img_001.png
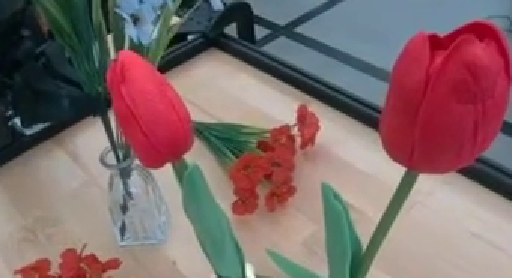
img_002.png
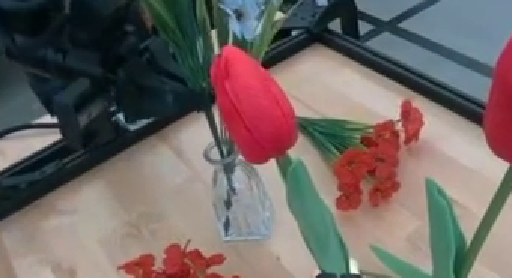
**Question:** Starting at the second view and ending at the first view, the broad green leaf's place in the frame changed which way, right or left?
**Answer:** left

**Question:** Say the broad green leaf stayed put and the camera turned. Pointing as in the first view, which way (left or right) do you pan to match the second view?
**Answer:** left

